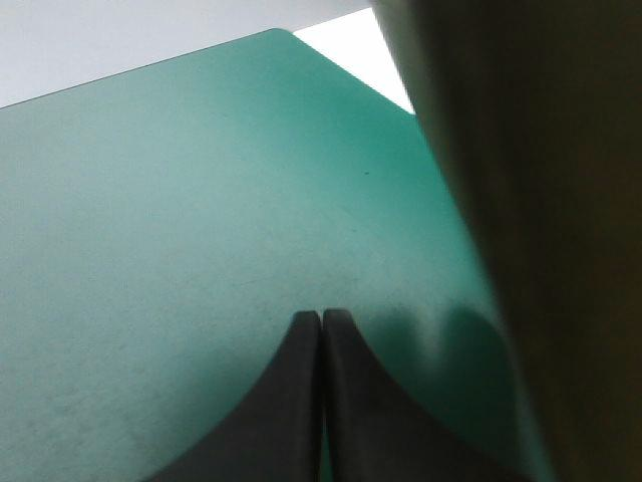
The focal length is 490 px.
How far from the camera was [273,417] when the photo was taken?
0.074 metres

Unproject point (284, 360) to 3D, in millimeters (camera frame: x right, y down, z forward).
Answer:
(-6, 27, 92)

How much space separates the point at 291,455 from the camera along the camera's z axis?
6.4 cm

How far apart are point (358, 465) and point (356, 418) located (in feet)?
0.039

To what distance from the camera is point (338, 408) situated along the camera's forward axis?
0.265ft

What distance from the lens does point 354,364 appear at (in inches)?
3.53

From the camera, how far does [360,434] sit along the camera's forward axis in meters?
0.069

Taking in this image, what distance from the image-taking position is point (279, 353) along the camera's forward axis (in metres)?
0.094

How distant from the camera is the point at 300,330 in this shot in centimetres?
10.4

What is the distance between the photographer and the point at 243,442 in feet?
0.221

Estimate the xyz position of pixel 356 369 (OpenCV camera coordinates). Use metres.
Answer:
(0.007, 0.027, 0.088)

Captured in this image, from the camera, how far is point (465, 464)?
2.37 inches

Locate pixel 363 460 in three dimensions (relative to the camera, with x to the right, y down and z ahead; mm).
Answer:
(6, 30, 62)
